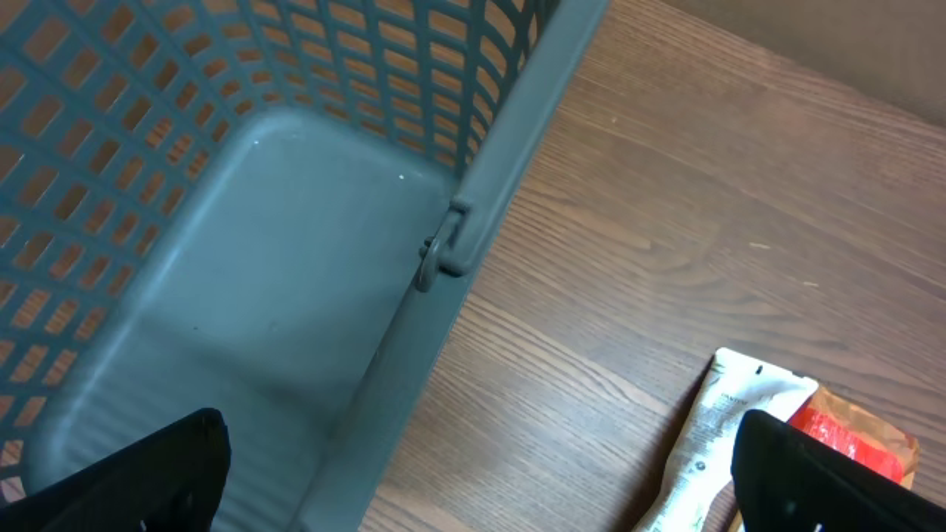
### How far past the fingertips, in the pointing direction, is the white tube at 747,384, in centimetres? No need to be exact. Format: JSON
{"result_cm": 22}

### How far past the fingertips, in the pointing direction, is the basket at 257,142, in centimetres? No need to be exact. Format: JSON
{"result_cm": 36}

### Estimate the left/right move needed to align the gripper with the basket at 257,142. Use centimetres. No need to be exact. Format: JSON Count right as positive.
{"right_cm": -19}

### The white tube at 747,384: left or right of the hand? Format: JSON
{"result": "right"}

